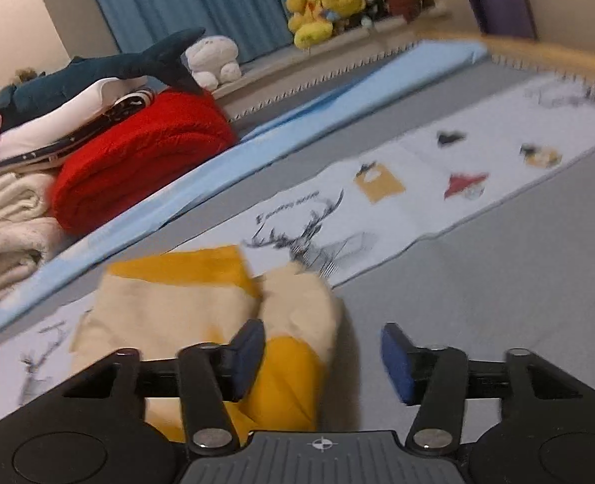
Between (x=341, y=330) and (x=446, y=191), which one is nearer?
(x=341, y=330)

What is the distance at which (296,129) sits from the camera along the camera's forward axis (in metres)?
0.946

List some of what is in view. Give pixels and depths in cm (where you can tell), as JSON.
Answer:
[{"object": "light blue band", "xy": [227, 166]}, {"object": "white printed strip", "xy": [427, 186], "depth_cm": 53.4}, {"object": "red blanket", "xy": [142, 156], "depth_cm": 92.7}, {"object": "plush shark", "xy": [92, 79], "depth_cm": 98.4}]

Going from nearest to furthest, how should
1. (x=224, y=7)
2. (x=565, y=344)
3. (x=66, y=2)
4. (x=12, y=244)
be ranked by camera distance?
(x=565, y=344)
(x=12, y=244)
(x=66, y=2)
(x=224, y=7)

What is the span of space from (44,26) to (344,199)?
150.3 centimetres

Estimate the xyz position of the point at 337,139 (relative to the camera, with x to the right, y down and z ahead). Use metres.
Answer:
(0.090, -0.235, 0.836)

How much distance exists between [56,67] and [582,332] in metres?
1.776

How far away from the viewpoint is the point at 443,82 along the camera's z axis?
0.876 m

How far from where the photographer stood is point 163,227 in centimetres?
86.7

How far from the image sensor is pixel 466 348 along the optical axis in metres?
0.304

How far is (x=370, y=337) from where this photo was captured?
366mm

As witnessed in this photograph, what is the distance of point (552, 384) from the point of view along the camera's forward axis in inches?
2.63

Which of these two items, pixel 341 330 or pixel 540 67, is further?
pixel 540 67

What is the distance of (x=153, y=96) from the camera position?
1040mm

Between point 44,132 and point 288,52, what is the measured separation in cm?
105.2

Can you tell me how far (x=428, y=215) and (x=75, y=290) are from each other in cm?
83.3

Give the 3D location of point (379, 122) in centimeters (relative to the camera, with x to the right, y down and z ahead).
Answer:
(18.5, -27.6, 81.9)

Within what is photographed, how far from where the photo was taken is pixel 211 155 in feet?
3.235
